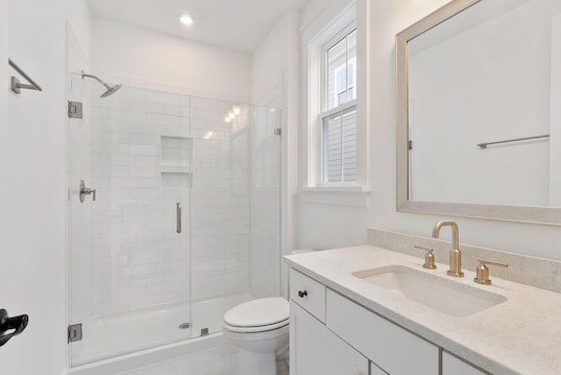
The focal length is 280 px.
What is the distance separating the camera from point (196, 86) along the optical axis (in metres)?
2.99

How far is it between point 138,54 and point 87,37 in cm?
41

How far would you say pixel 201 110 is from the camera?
277 centimetres

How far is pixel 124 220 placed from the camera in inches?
103

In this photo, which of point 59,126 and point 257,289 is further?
point 257,289

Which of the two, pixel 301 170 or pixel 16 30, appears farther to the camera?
pixel 301 170

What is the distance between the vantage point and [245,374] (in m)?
1.64

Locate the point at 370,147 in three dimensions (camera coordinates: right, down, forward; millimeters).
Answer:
(530, -231, 1613)

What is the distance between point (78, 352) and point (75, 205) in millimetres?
978

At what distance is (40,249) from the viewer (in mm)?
1419

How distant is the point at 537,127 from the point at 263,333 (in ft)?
5.06

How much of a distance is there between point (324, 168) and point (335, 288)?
4.29 ft

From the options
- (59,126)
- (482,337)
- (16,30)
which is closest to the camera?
(482,337)

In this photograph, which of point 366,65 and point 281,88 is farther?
point 281,88

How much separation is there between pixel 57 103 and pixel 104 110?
835mm

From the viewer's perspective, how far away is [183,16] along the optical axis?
2520mm

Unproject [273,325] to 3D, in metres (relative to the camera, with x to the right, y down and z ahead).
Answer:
(-0.03, 0.77, 1.60)

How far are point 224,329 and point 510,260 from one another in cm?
144

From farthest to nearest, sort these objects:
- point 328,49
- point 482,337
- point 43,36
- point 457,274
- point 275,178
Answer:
point 275,178
point 328,49
point 43,36
point 457,274
point 482,337

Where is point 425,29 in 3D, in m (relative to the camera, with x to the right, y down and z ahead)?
(0.67, -0.73, 1.26)

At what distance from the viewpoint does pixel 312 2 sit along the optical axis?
2.17m

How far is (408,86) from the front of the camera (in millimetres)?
1350

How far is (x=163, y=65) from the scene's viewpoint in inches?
112
